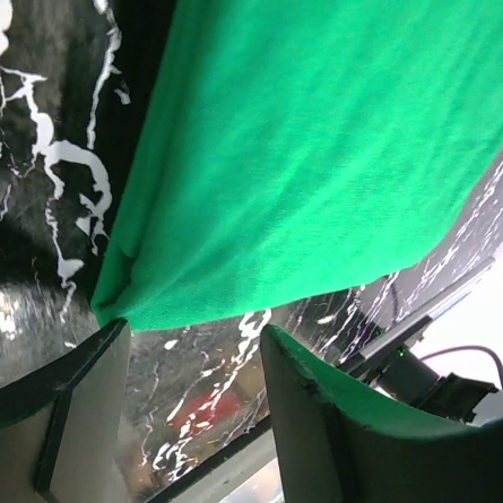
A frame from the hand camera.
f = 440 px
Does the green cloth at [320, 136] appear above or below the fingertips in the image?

The green cloth at [320, 136] appears above the fingertips in the image.

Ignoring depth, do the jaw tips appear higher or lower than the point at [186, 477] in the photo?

In the photo, the jaw tips appear higher than the point at [186, 477].

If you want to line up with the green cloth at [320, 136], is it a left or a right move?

Right, I think.

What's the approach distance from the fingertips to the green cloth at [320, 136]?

Around 2.6 centimetres to go.

